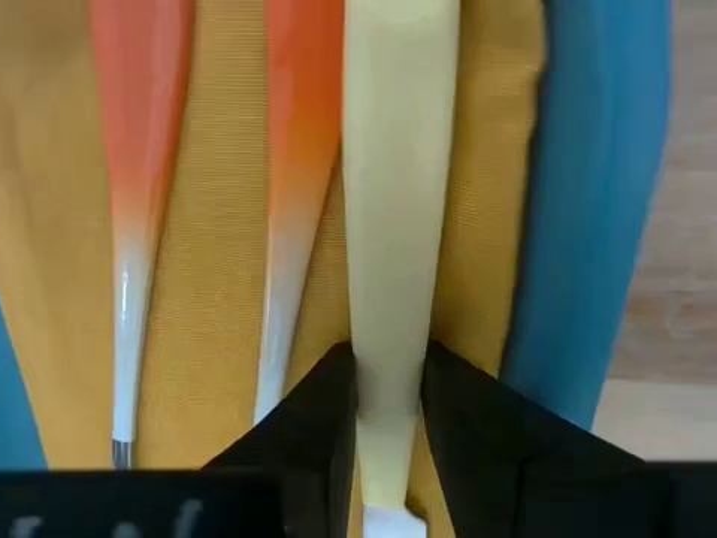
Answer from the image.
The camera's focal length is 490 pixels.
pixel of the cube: Not in view
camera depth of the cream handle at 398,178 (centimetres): 8.4
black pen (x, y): Not found
